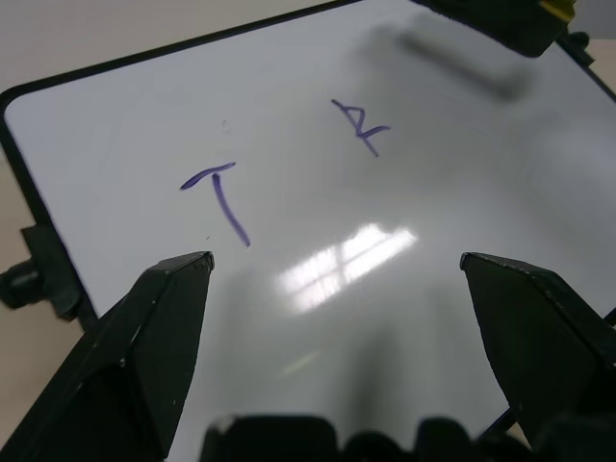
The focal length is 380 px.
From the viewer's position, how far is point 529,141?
0.688 feet

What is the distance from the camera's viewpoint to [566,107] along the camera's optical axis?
0.225 metres

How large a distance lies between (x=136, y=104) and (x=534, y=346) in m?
0.178

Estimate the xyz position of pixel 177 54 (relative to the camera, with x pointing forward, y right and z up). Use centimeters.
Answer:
(18.9, -6.6, 9.0)

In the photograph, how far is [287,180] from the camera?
0.171m

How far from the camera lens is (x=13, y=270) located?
112 millimetres

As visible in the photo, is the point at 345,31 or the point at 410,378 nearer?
the point at 410,378

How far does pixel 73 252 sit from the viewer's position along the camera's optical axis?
0.138m

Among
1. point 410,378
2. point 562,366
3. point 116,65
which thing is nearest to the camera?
point 562,366

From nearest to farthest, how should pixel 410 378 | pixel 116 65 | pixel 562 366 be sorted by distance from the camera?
pixel 562 366, pixel 410 378, pixel 116 65

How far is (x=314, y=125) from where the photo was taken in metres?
0.188

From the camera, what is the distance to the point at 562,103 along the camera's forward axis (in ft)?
0.739

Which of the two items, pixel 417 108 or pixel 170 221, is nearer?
pixel 170 221

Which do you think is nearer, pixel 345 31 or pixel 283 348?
pixel 283 348

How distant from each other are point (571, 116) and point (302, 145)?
16.7 cm

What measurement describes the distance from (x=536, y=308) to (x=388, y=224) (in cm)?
9.8

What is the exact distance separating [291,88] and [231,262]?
0.100 meters

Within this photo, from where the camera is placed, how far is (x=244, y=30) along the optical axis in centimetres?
20.3

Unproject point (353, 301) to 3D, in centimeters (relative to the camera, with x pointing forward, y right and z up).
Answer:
(15.0, 1.8, -2.7)

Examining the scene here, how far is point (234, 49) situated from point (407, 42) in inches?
4.02

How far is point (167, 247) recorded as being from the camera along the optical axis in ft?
0.482

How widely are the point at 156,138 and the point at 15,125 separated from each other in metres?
0.056

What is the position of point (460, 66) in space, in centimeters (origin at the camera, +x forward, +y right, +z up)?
(22.1, 9.0, 9.8)
